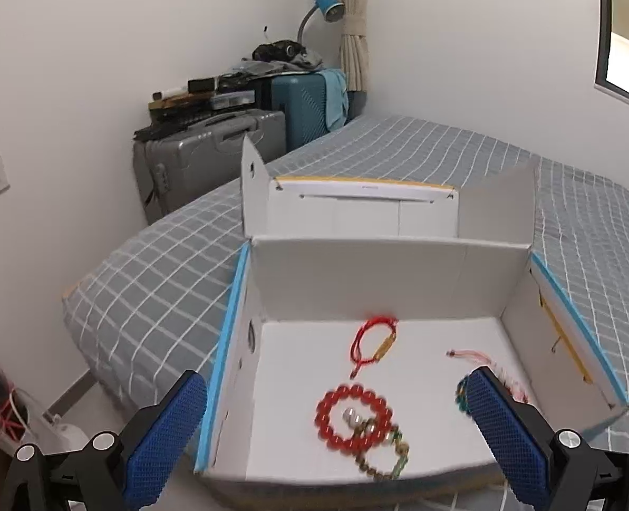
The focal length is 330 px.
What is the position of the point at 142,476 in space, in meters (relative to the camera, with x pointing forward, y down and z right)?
(0.059, 0.054, -0.045)

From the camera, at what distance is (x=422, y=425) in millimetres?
274

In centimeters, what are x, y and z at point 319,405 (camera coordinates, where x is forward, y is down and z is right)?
(28.9, 14.4, 0.4)

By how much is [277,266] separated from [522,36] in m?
1.294

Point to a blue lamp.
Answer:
(325, 6)

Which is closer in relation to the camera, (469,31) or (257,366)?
(257,366)

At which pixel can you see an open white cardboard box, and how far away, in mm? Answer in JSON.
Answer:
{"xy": [380, 277], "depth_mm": 353}

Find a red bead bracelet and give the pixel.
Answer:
[351,417]

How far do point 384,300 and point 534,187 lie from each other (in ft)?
0.797

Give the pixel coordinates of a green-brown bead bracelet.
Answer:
(388, 459)

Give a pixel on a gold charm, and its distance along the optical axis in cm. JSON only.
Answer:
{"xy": [385, 348], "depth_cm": 35.5}

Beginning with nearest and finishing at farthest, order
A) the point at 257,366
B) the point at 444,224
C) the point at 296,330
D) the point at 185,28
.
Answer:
the point at 257,366, the point at 296,330, the point at 444,224, the point at 185,28

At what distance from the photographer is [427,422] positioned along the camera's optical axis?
0.907ft

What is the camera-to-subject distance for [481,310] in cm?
38.5

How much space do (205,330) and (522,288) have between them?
39.8cm

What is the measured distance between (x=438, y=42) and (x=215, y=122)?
0.927 meters

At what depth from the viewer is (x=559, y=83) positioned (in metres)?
0.848

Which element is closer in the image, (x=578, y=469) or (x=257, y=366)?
(x=578, y=469)

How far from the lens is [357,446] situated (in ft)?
0.834

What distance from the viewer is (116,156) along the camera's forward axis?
78.5 cm

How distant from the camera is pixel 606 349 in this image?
0.325 m

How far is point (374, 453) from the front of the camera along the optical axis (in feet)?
0.828
